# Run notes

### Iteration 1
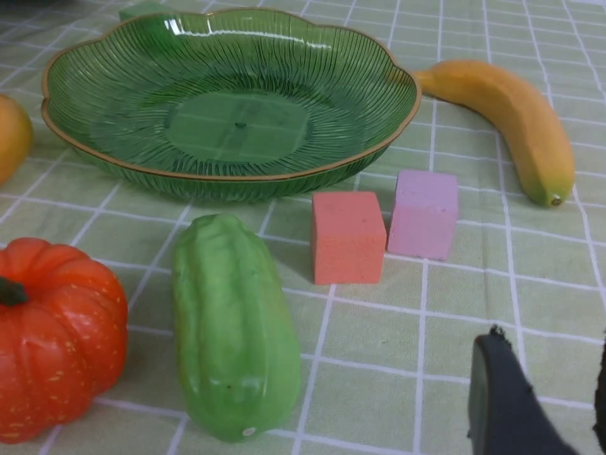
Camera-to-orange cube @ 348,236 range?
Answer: 11.1 inches
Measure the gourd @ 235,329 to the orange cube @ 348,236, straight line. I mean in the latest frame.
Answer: 3.3 inches

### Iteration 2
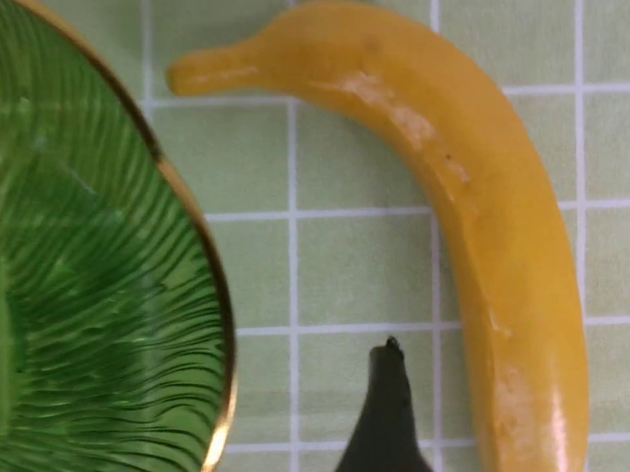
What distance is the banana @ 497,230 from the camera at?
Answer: 6.9 inches
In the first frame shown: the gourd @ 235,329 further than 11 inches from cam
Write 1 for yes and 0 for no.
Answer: 0
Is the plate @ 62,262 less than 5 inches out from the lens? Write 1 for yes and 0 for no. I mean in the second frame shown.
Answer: 0
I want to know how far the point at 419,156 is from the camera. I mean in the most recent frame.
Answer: 6.9 inches
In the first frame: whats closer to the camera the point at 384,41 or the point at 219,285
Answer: the point at 219,285
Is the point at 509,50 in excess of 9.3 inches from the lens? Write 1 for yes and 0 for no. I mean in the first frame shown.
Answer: 1
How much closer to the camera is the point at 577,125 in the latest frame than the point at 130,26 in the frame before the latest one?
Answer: 9.8 inches
